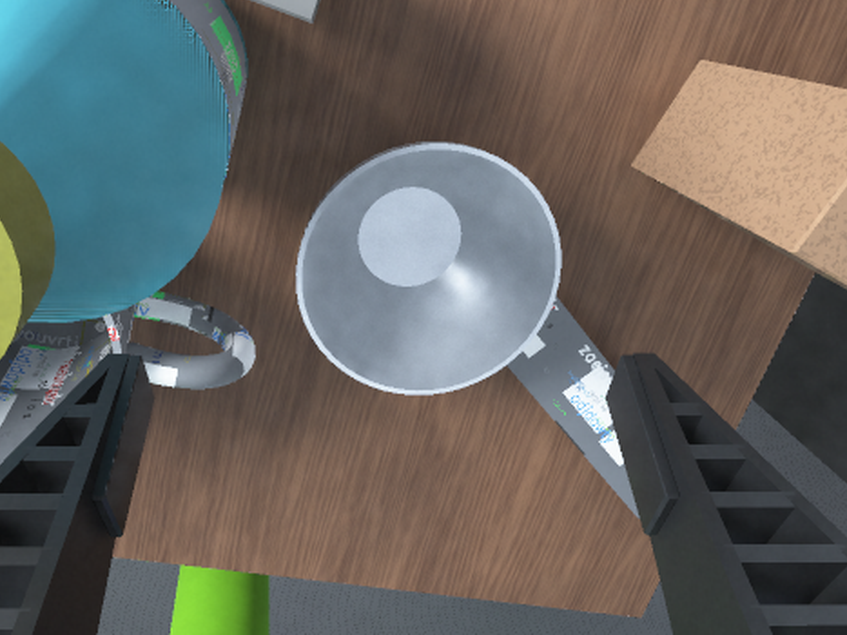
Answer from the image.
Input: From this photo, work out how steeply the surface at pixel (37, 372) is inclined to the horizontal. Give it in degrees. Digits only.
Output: 85
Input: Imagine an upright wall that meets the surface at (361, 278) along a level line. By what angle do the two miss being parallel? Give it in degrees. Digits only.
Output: 45
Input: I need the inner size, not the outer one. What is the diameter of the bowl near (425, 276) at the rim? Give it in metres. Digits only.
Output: 0.082
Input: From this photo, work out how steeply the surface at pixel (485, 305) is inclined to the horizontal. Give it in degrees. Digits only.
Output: 57
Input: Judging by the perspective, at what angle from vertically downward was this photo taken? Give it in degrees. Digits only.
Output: 27
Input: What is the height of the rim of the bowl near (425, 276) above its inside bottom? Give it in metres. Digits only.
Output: 0.040
